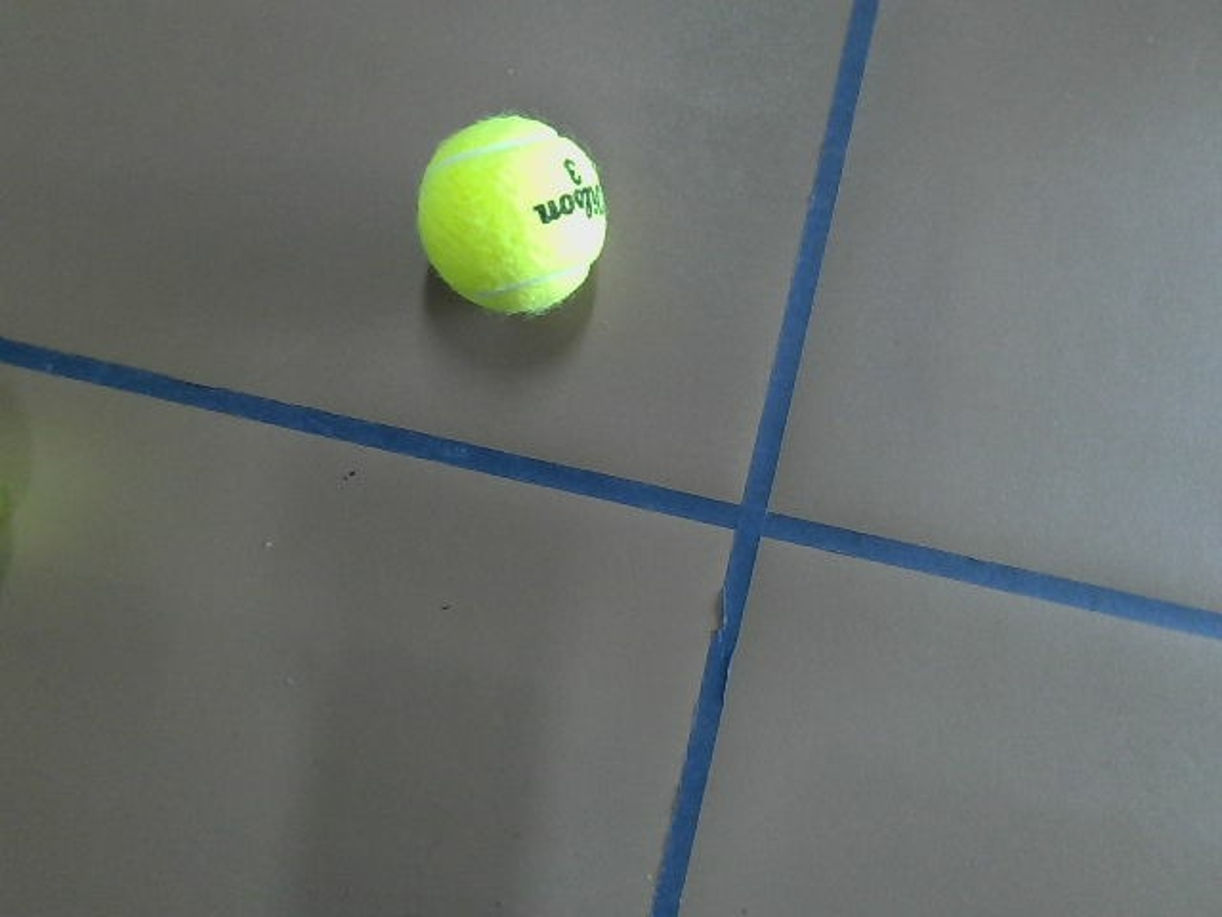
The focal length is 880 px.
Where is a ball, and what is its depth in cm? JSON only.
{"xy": [510, 214], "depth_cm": 29.3}
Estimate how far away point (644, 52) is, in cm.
36.1
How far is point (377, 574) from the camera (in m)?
0.350
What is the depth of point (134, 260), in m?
0.359
